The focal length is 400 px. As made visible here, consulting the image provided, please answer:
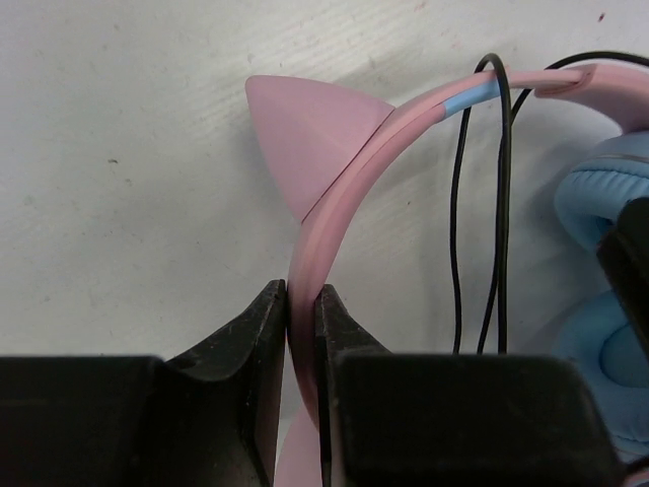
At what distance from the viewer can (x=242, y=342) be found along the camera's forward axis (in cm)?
9.0

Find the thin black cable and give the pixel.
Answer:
[502,203]

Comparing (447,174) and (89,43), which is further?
(447,174)

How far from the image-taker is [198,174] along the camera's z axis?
171 mm

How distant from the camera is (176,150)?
0.167 m

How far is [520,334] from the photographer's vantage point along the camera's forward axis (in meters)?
0.215

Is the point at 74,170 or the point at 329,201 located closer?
the point at 329,201

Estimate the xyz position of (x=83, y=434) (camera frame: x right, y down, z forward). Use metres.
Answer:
(-0.018, 0.015, 0.031)

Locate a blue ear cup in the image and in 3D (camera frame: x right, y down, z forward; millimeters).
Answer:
(584, 201), at (107, -18, 158)

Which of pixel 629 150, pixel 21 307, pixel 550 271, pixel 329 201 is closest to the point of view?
pixel 329 201

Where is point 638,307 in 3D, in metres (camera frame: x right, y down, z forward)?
(0.087, 0.016, 0.106)

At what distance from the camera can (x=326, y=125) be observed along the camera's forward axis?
0.126m

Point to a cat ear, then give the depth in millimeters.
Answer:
(304, 127), 127 millimeters

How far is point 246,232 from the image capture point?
18.0 centimetres

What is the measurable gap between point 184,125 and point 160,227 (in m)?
0.045

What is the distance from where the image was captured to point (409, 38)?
16.8 centimetres

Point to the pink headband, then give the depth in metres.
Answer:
(345, 193), 0.124 metres

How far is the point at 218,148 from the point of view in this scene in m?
0.169

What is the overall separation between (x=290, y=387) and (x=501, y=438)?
0.599 feet

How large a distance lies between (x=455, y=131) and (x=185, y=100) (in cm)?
11.9

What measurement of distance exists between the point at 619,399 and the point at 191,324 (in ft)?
0.625
